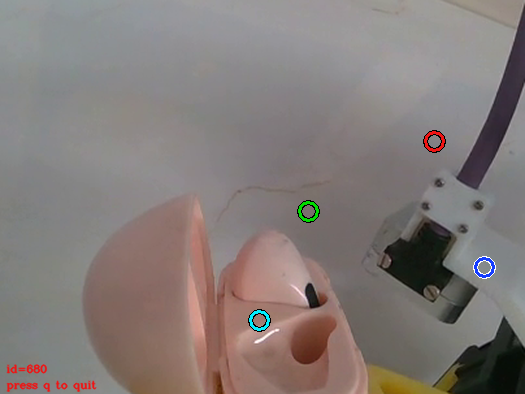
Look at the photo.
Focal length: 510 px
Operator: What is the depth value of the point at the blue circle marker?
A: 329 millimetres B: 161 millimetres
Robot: B: 161 millimetres
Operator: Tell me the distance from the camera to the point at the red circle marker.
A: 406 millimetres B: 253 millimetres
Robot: A: 406 millimetres
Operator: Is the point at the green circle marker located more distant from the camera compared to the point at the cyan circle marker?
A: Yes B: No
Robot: A: Yes
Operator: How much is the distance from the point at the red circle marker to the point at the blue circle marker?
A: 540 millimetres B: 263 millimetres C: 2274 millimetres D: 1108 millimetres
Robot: B: 263 millimetres
